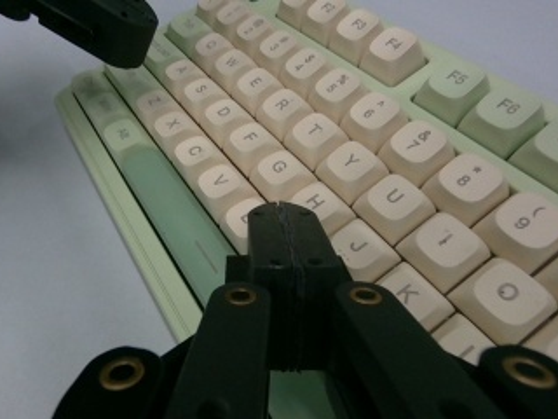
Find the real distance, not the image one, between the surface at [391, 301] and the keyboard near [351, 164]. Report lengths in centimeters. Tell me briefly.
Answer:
~6.6 centimetres
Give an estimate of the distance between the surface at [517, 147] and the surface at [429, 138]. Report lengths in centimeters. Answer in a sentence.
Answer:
They're about 2.5 centimetres apart.
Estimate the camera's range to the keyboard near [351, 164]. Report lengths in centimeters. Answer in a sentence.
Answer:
It's about 12.6 centimetres away.
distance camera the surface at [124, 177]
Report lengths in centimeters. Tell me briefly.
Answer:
Maybe 14.3 centimetres.
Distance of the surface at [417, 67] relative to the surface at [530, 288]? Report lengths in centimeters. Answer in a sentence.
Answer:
They're about 8.9 centimetres apart.
